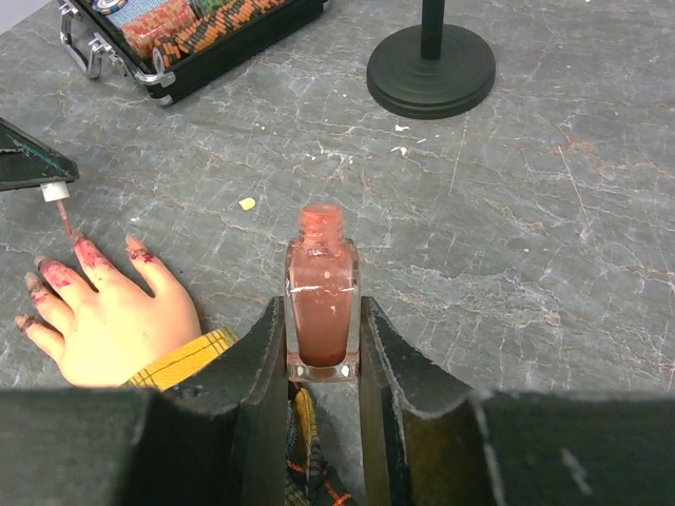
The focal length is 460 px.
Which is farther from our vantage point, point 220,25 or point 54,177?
point 220,25

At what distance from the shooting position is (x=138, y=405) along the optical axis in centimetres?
3.5

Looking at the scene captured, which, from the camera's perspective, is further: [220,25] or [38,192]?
[220,25]

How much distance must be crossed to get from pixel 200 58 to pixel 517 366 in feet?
1.193

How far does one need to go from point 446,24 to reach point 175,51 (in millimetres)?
246

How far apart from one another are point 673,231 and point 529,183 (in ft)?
0.309

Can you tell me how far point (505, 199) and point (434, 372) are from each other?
0.268 m

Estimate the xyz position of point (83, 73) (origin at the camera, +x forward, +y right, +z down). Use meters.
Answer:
(0.476, -0.269, -0.190)

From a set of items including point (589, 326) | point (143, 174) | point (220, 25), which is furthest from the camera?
point (220, 25)

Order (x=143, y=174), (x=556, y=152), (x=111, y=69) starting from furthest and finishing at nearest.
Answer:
(x=111, y=69)
(x=143, y=174)
(x=556, y=152)

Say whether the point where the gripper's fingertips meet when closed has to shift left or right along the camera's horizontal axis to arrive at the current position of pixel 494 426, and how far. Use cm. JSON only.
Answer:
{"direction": "right", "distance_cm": 1.6}

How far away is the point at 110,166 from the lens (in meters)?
0.399

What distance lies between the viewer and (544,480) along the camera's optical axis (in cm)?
3.1

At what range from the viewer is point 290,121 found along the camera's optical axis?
398mm

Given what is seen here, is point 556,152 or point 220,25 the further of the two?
point 220,25

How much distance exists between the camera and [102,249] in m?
0.353

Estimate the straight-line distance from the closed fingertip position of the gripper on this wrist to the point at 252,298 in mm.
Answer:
174

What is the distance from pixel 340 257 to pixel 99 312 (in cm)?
22.4

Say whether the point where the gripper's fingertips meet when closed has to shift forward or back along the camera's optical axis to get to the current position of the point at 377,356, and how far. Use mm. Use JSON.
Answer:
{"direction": "back", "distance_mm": 53}

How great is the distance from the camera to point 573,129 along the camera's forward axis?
354 mm

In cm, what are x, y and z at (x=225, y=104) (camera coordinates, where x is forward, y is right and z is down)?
(41.9, -10.4, -13.7)

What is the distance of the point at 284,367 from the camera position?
0.368 feet

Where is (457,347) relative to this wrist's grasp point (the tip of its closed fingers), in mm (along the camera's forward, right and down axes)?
(130, 77, 40)

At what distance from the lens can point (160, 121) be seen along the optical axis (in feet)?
1.377

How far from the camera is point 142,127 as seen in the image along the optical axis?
0.420 metres

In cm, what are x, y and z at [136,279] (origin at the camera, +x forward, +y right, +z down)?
(33.3, -14.8, 2.0)

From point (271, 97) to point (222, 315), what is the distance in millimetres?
214
